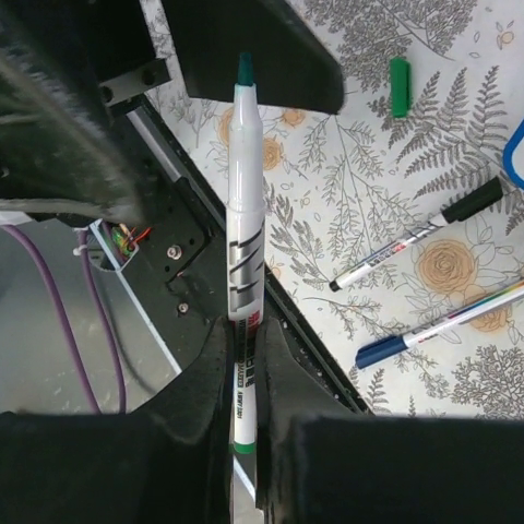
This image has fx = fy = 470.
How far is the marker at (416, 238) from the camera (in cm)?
32.9
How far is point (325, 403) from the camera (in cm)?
8.0
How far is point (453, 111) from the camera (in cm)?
33.3
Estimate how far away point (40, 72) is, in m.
0.097
